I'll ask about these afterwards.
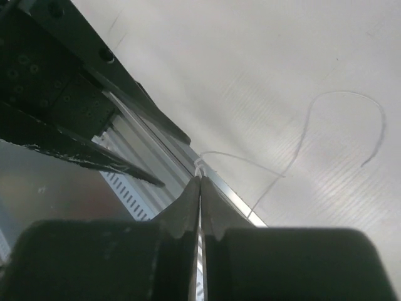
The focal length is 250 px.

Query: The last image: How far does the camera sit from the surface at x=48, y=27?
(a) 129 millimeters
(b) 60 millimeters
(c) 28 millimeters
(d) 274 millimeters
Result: a
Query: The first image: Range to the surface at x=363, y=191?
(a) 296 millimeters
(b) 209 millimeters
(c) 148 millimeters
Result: a
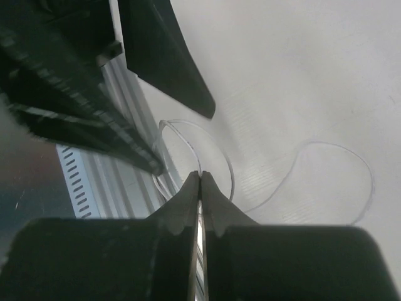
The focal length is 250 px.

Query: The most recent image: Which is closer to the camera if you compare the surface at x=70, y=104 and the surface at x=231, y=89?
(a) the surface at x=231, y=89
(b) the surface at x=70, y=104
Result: b
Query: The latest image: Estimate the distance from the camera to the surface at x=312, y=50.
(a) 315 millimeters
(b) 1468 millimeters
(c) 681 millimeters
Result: a
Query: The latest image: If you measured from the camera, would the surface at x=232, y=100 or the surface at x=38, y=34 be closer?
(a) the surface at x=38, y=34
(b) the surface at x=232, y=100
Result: a
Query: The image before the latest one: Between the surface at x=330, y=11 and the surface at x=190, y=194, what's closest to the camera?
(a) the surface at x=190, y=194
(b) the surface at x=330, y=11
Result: a
